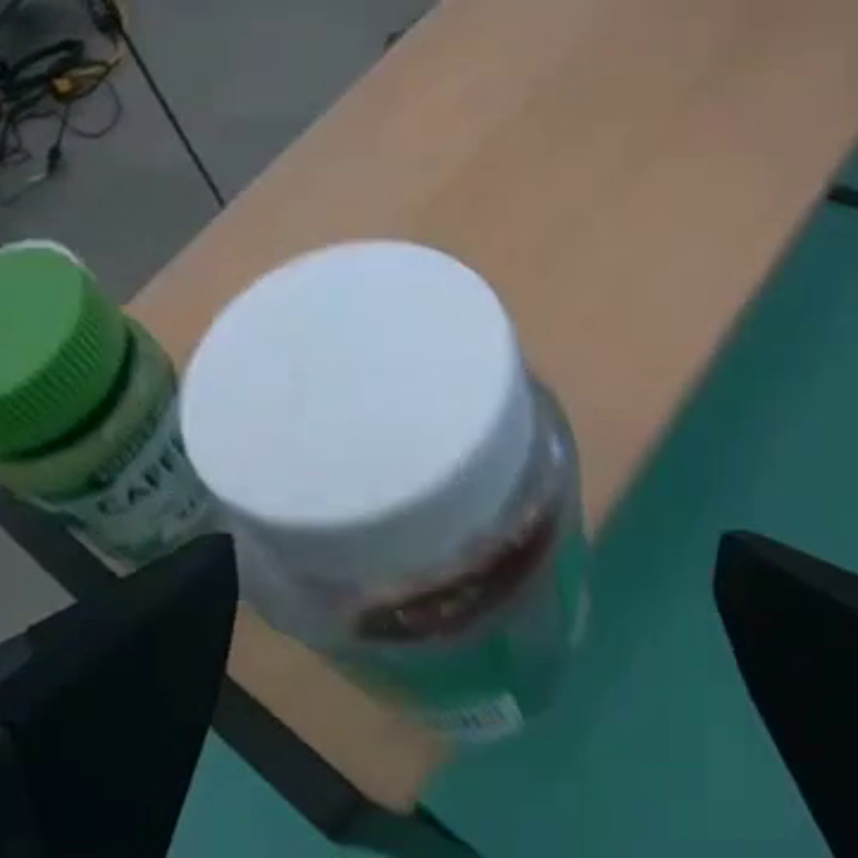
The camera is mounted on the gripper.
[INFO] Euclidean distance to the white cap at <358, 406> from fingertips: 1.1 inches
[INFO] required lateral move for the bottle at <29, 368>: left
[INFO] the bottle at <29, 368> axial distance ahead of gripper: 1.9 inches
